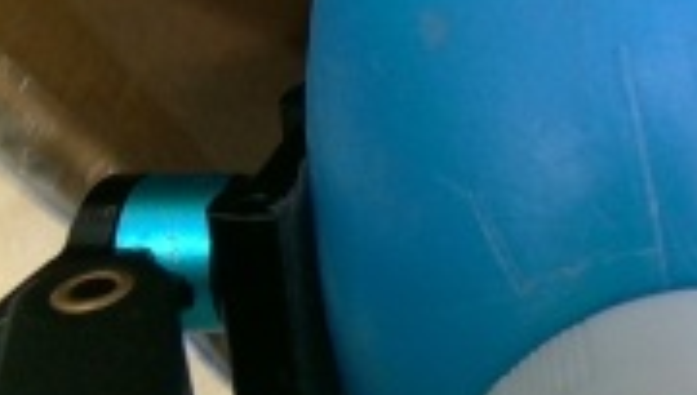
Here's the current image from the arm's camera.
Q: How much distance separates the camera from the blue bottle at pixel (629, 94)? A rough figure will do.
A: 68 mm
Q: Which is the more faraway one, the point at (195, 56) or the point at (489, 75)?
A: The point at (195, 56)
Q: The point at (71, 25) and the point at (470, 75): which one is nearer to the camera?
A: The point at (470, 75)
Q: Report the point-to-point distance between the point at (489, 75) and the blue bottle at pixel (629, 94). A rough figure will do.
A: 12 mm
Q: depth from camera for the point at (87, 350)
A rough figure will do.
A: 71 mm
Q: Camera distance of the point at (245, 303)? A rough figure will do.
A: 83 mm
